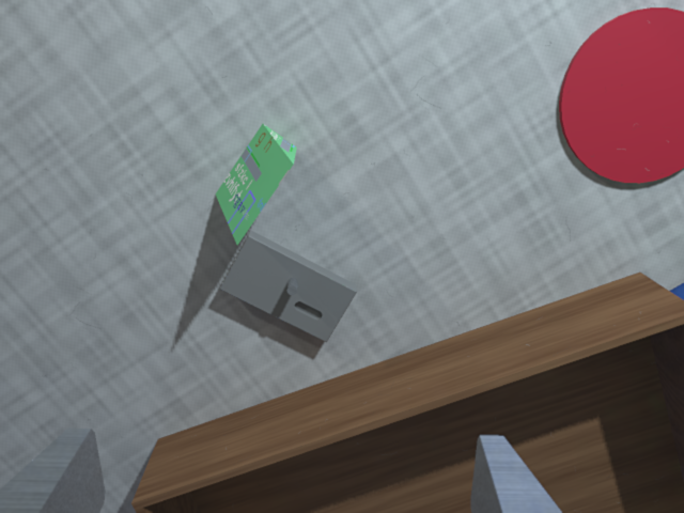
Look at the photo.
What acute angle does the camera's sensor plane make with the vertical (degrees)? About 73°.
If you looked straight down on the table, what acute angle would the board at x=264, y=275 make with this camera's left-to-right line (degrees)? About 29°.
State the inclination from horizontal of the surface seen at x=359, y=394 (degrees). About 90°.
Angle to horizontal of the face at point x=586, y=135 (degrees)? About 0°.
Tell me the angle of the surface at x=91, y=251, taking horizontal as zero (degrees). About 0°.
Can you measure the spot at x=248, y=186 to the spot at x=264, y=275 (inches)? About 2.2 in.
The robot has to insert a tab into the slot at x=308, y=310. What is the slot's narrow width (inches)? About 0.2 in.
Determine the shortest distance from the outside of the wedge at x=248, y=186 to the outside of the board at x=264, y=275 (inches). About 0.3 in.
